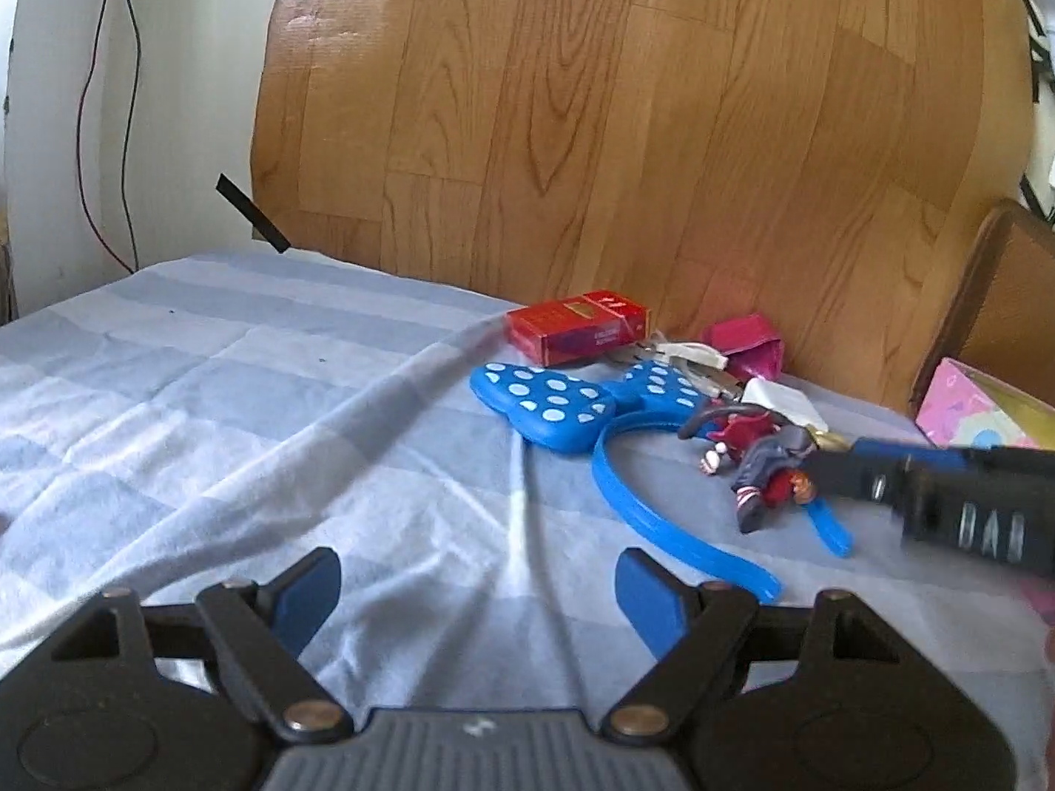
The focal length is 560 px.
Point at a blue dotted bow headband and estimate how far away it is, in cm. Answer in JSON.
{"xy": [565, 403], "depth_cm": 27.1}
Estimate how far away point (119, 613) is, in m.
0.08
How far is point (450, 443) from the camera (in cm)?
25.7
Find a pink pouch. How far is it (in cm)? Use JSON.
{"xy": [746, 345], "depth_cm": 38.3}
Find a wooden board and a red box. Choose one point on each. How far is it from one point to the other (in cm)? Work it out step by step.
Wooden board: pixel (637, 123), depth ≈ 38.0 cm
Red box: pixel (578, 324), depth ≈ 35.3 cm
Gap in the image plane ≈ 18.7 cm
Depth gap = 38.0 − 35.3 = 2.7 cm
Total distance = √(gap in the image plane² + depth gap²) = √(18.7² + 2.7²) = 18.9 cm
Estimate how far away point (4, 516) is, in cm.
15.9
